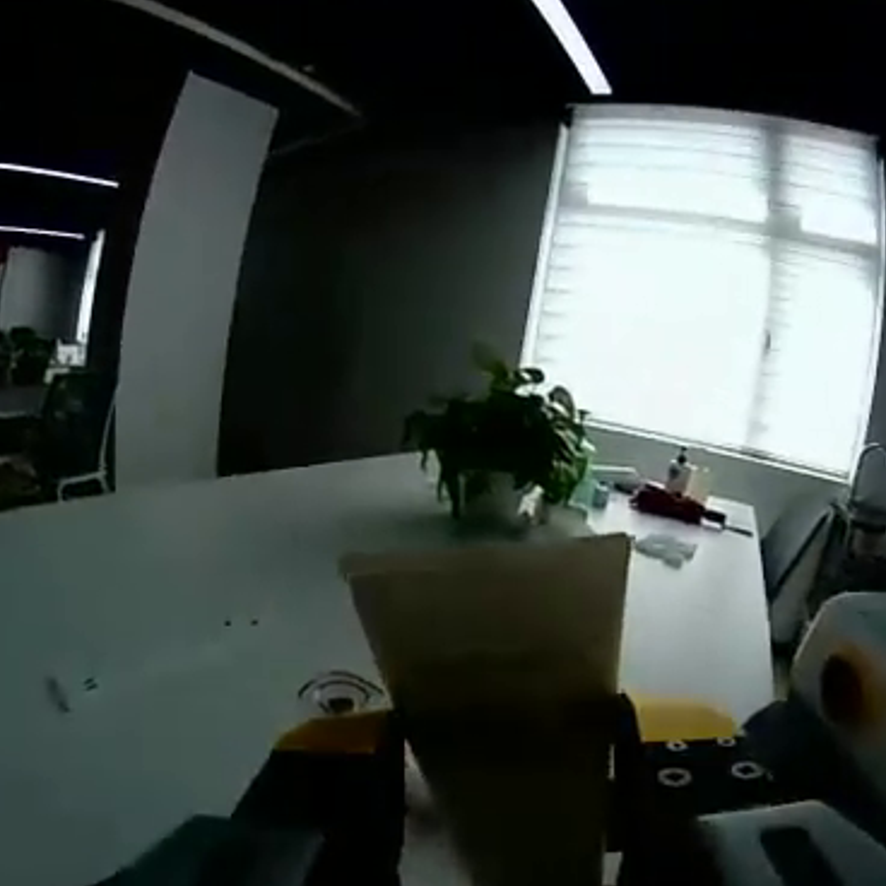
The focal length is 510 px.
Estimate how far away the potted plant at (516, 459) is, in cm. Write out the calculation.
Actual span ≈ 32.3 cm
Edges: (456, 395), (558, 504)
Span in pixels = √((558 - 456)² + (504 - 395)²) = 149 px
Distance from the camera = focal length × actual span / span in pixels = 510 × 32.3 / 149 = 110.6 cm
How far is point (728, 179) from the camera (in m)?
2.132
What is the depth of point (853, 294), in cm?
193.2
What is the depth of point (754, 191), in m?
2.082
